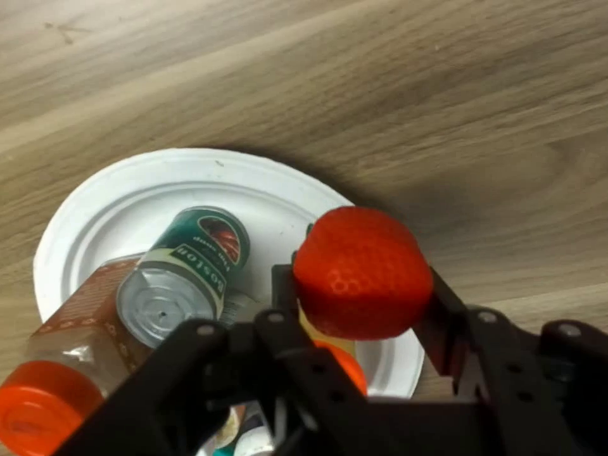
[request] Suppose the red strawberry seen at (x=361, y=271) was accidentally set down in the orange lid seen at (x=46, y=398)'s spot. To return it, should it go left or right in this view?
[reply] Right.
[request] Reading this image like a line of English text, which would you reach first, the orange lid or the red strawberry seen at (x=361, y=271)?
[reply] The orange lid.
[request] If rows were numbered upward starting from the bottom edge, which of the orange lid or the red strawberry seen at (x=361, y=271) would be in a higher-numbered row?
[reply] The red strawberry.
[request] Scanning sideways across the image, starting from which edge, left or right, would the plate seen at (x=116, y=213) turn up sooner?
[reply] Left.
